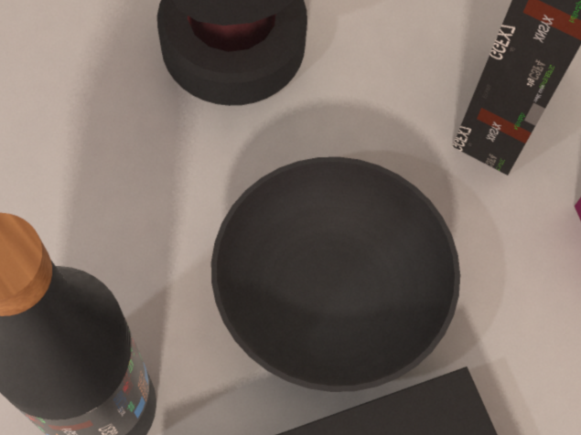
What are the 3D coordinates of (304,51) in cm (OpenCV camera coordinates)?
(0.8, -10.2, 60.2)

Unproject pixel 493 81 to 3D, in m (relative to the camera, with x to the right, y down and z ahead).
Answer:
(0.106, -0.071, 0.513)

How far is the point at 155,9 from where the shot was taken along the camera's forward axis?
2.041 feet

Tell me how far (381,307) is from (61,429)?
19.7 cm

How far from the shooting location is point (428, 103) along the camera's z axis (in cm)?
60.2

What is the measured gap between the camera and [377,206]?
0.551 meters

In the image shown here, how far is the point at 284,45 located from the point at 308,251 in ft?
0.403

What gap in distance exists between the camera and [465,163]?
58.7 cm

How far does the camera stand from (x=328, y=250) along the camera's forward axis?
558 millimetres

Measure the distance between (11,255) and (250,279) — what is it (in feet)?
0.790

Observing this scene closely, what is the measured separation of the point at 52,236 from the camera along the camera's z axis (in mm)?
560

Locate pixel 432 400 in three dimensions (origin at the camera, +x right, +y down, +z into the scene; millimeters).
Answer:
(71, 92, 495)

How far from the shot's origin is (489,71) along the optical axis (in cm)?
50.7

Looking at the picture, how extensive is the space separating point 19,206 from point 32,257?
0.877ft

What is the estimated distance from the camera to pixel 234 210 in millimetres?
523

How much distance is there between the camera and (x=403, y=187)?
21.03 inches
